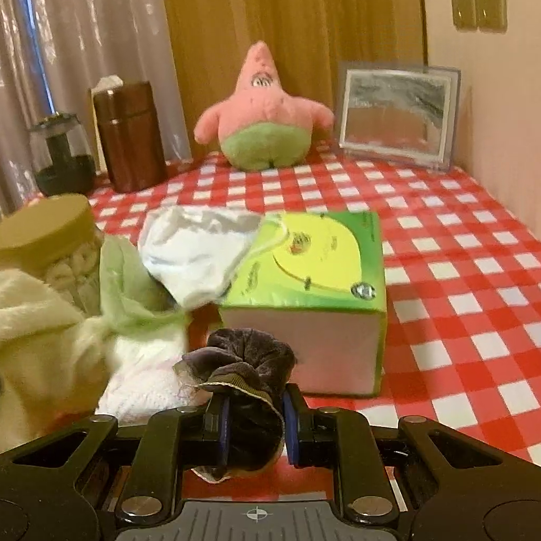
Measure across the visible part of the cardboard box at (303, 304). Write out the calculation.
Actual span: about 9.5 cm
Edges: (220, 304), (386, 304)
Apparent span = 386 - 220 = 166 px
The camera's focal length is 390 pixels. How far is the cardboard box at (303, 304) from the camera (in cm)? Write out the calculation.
Distance = focal length * actual span / apparent span = 390 * 9.5 / 166 = 22.3 cm
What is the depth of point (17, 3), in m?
1.106
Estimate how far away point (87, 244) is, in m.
0.270
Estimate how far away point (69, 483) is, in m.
0.059
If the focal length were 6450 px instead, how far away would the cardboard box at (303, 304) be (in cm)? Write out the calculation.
Distance = focal length * actual span / apparent span = 6450 * 9.5 / 166 = 369.1 cm
